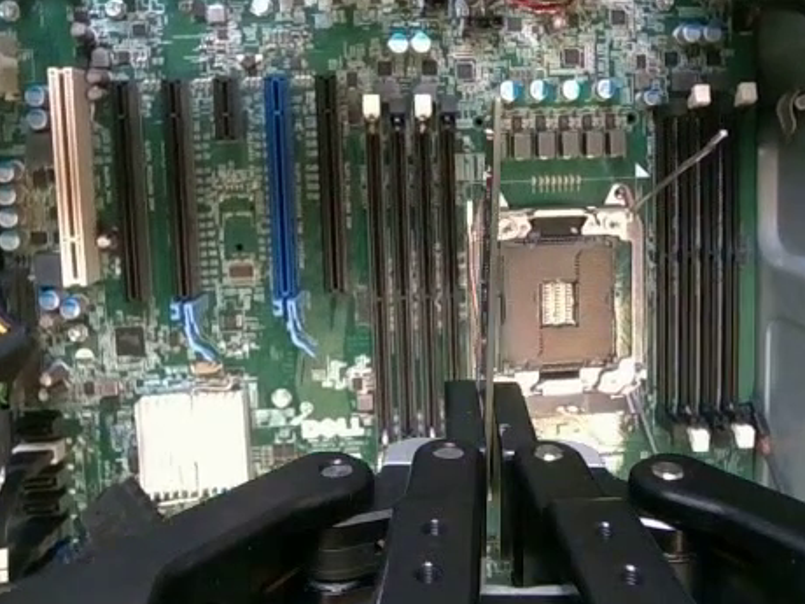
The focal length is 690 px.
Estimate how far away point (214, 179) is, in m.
0.29
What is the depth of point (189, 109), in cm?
28.3
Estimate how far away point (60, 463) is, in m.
0.29
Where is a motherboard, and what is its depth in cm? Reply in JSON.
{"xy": [300, 200], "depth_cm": 29.2}
